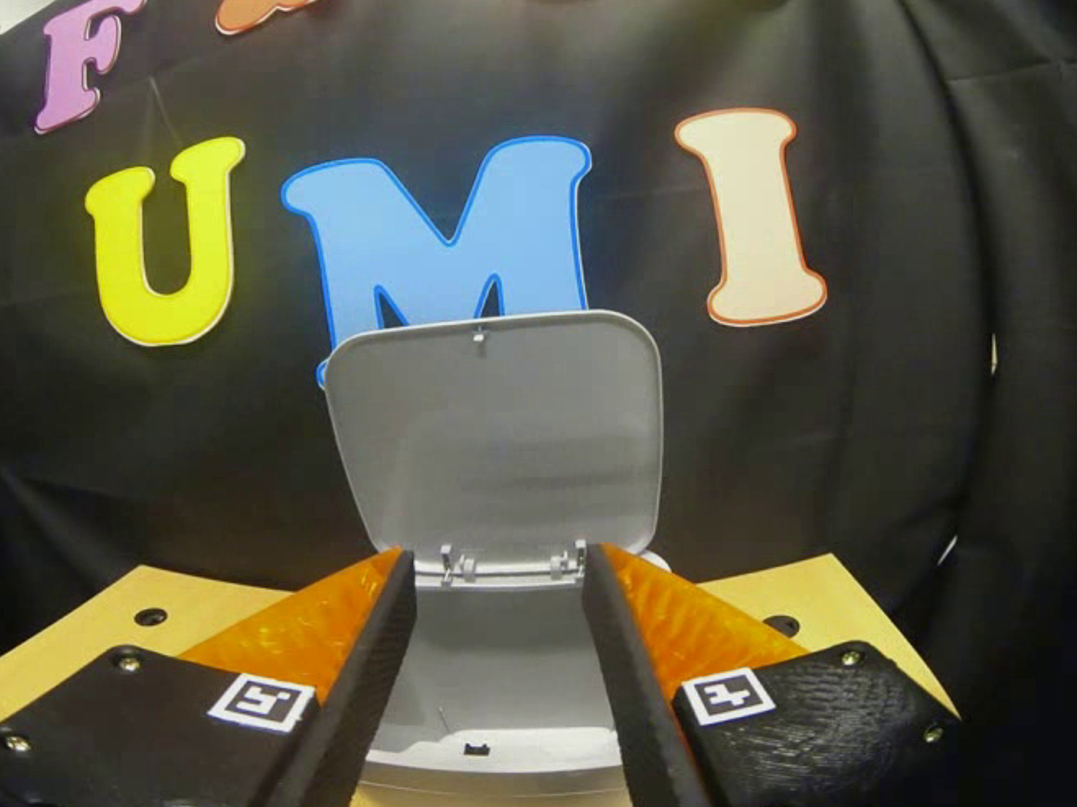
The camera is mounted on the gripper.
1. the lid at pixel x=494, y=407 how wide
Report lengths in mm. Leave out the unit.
183
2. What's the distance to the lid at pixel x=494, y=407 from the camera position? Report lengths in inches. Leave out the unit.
10.9
